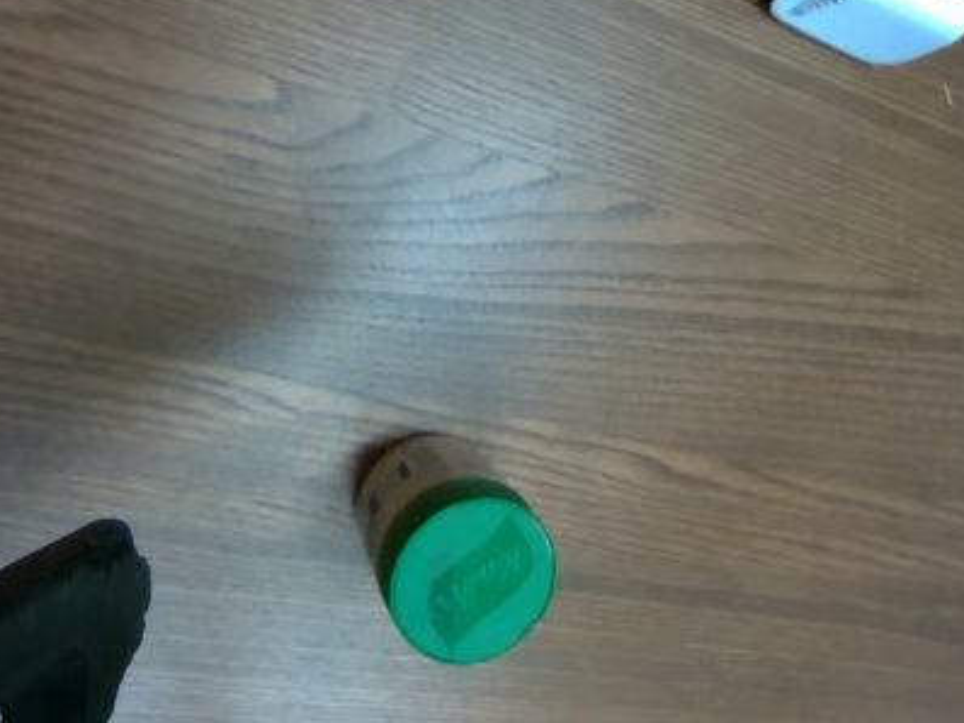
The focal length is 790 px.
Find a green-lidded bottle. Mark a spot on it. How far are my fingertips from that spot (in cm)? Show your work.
Where the fingertips would meet: at (521, 566), depth ≈ 9.5 cm
Green-lidded bottle: at (462, 554), depth ≈ 28.9 cm
Ahead = object depth - fingertip depth = 28.9 - 9.5 = 19.4 cm
Right of the fingertips ≈ -2.4 cm
Down from the fingertips ≈ 6.4 cm
Total distance = sqrt(ahead^2 + right^2 + down^2) = sqrt(19.4^2 + (-2.4)^2 + 6.4^2) = 20.6 cm
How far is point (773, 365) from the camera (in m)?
0.43
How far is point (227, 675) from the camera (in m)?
0.35
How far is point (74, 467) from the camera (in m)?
0.32
